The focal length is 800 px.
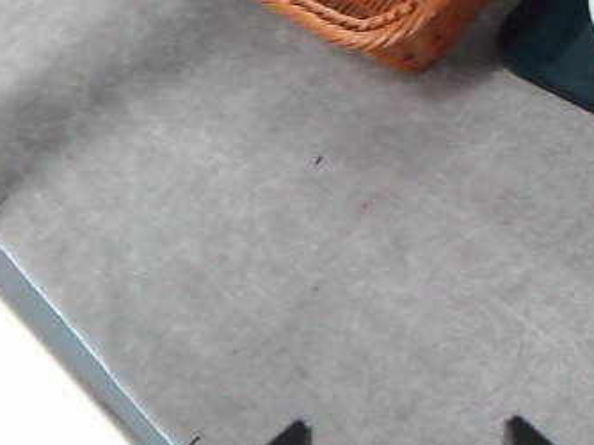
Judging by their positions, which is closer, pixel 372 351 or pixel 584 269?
pixel 584 269

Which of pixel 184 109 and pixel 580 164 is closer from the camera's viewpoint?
pixel 580 164

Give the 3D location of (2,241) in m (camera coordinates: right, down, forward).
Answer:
(-0.170, 0.012, 0.499)

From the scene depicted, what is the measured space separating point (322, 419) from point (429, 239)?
3.85 inches

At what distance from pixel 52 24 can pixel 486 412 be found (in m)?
0.42

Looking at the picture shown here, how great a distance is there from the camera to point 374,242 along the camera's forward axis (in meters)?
0.39

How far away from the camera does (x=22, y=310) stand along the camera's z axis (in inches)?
18.43

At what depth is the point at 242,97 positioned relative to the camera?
48.0cm

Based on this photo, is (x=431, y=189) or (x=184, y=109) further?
(x=184, y=109)

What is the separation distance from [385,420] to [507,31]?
8.56 inches

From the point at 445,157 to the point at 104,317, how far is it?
0.20 metres

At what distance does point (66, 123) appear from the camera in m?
0.53

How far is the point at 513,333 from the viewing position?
33.7 centimetres

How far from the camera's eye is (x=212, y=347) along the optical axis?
0.40 m

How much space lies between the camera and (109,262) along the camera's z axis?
0.46m

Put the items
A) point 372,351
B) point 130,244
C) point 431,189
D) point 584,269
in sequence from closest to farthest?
point 584,269 → point 372,351 → point 431,189 → point 130,244

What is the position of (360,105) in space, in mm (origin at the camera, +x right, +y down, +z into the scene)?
(35, -64, 441)

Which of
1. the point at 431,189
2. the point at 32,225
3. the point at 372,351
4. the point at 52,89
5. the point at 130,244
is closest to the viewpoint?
the point at 372,351

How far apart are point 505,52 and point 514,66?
0.036 feet

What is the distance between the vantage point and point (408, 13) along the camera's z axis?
374 mm

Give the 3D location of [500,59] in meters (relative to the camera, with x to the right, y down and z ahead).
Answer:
(0.107, -0.086, 0.417)

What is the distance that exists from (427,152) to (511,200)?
0.181ft

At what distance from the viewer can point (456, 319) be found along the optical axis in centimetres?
35.1
